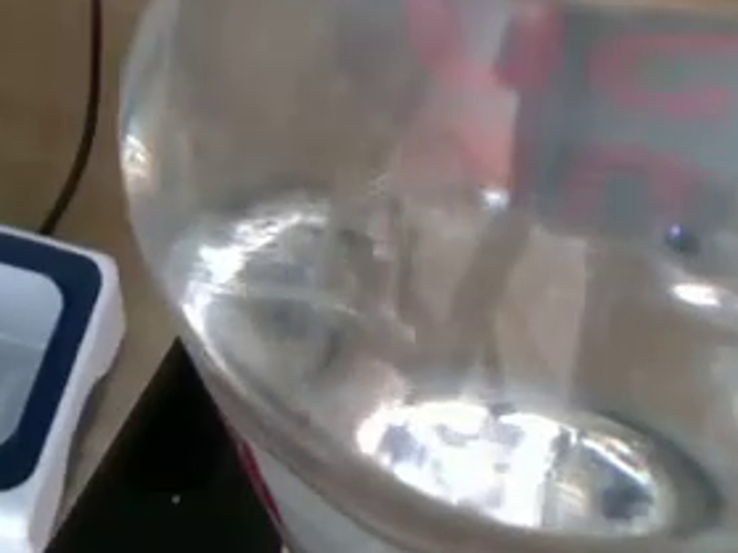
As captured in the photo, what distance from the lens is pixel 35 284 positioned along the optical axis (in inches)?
13.45

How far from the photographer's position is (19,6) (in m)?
0.474

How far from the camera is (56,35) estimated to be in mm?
471

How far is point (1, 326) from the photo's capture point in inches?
13.16

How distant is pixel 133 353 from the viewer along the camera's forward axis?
40.0 centimetres

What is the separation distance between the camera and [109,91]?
1.507ft

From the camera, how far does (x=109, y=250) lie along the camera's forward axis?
0.420 m

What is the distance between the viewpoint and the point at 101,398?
15.31 inches
